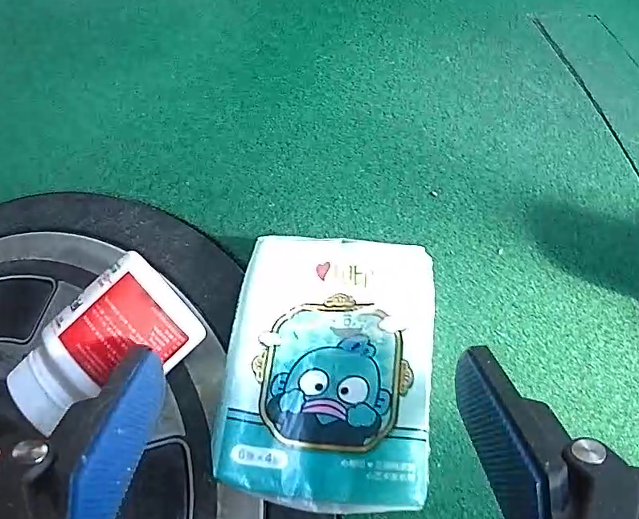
camera-to-red label at (110, 336) distance = 0.124 metres.
the green felt table at (315, 79) / the red label at (110, 336) distance = 0.150 metres.
the teal tissue pack at (327, 368)/the green felt table at (315, 79) closer to camera = The teal tissue pack.
distance from point (612, 295) to the teal tissue pack at (327, 368) = 0.106 metres.
est. distance point (123, 121) to point (150, 1) = 0.112 metres.
point (150, 1) distance to camera = 0.267 metres.
